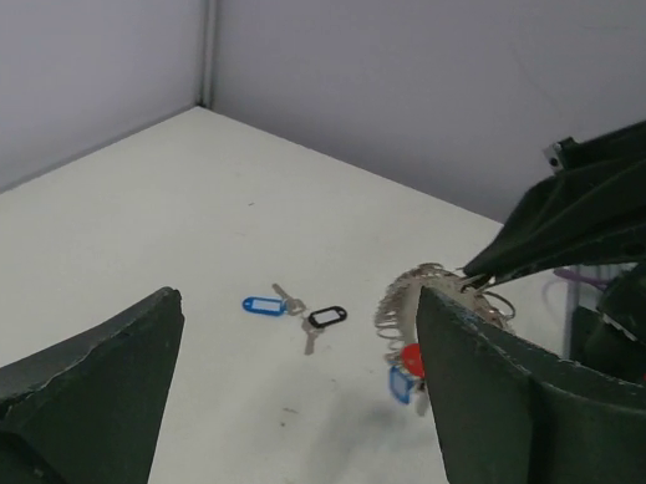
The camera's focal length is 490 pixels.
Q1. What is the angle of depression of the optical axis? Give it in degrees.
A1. Around 36°.

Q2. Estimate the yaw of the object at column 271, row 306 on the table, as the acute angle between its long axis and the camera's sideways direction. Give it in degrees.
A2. Around 1°.

